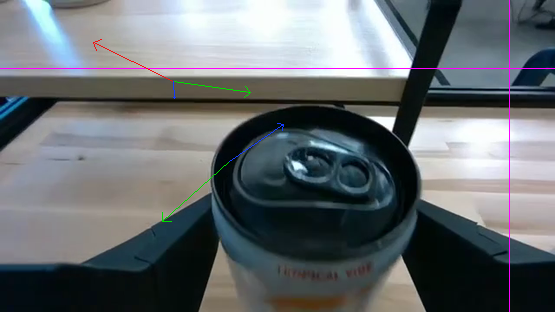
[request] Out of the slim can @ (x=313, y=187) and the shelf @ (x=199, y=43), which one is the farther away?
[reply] shelf
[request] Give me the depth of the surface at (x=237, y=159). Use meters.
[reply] 0.086
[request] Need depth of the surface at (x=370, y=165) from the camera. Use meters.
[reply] 0.081
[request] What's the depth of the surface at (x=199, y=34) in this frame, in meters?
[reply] 0.166
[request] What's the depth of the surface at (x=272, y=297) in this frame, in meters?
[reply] 0.077
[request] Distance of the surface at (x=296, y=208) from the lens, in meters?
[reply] 0.073
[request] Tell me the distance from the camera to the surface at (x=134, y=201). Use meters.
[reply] 0.263
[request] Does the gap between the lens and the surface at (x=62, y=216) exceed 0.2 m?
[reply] yes
